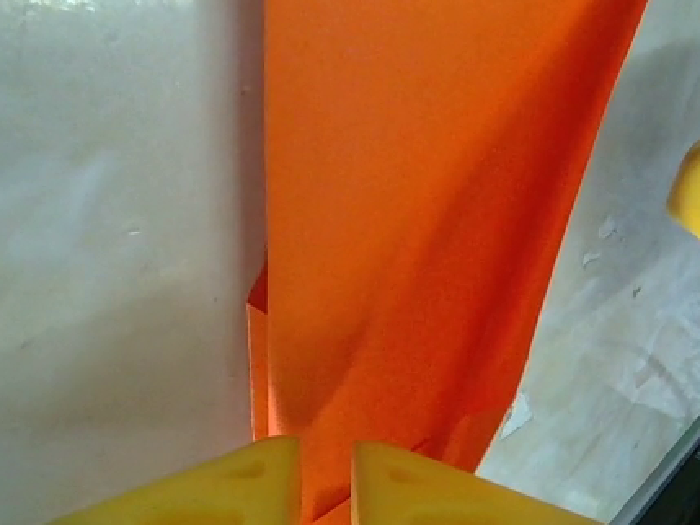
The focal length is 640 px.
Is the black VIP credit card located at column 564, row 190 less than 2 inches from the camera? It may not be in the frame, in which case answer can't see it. can't see it
Is pixel column 635, row 95 more distant from the camera than 20 inches? No.
Work out how far pixel column 39, row 150 is from the camera's viewpoint. (Unit: inches) Roughly is fine. Estimated at 3 inches.
